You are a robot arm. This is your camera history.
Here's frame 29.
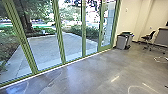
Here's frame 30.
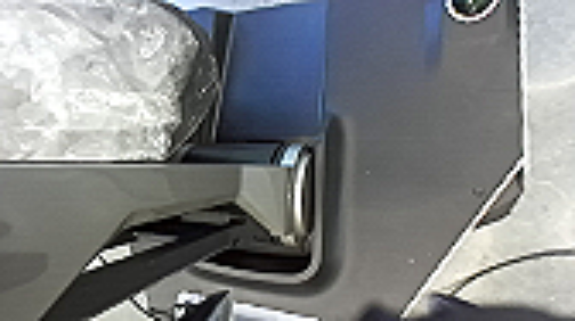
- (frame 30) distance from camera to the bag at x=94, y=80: 205 mm.
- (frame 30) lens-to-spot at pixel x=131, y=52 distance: 223 mm.
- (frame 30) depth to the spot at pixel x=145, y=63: 228 mm.
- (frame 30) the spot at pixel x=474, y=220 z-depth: 336 mm.
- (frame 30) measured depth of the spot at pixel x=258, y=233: 313 mm.
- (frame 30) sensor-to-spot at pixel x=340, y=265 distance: 361 mm.
